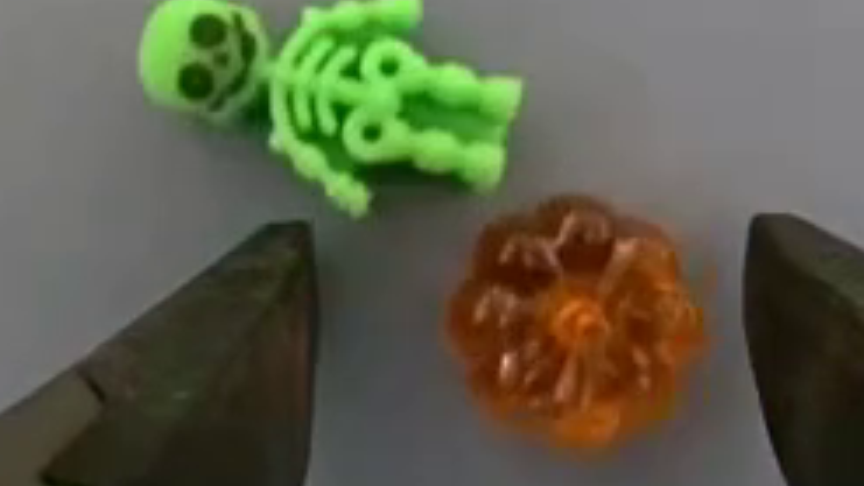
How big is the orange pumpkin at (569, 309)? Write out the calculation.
Real size ≈ 2.3 cm
Edges: (527, 210), (625, 439)
Size in pixels = √((625 - 527)² + (439 - 210)²) = 249 px
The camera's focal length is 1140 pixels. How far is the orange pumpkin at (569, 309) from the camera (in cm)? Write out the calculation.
Distance from the camera = focal length · real size / size in pixels = 1140 · 2.3 / 249 = 10.5 cm
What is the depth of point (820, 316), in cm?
8.8
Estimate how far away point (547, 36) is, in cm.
11.4
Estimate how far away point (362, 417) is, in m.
0.109
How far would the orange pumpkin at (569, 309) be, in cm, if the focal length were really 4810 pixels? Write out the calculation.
Distance from the camera = focal length · real size / size in pixels = 4810 · 2.3 / 249 = 44.4 cm
